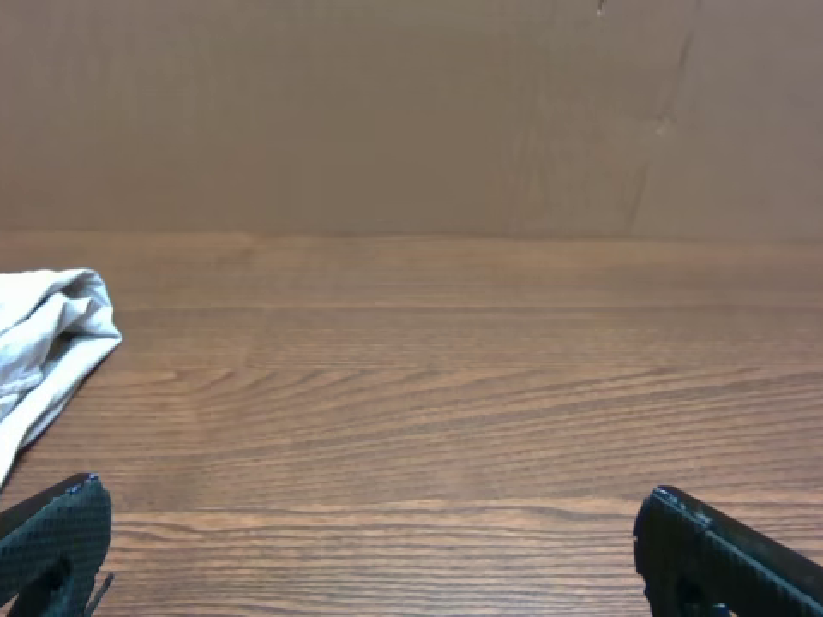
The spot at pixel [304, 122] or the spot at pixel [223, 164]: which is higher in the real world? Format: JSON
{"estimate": "spot at pixel [304, 122]"}
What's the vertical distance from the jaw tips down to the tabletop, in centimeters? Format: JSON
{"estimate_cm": 16.6}
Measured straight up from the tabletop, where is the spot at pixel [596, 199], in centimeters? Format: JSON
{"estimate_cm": 4.6}
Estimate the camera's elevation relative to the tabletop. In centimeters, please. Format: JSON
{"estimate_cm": 24.3}
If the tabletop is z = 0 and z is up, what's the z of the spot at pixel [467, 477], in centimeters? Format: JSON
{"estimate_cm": 0.0}
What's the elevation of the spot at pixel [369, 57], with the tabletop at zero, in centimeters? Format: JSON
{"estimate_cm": 17.9}
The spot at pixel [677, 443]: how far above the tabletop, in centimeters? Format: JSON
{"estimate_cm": 0.0}
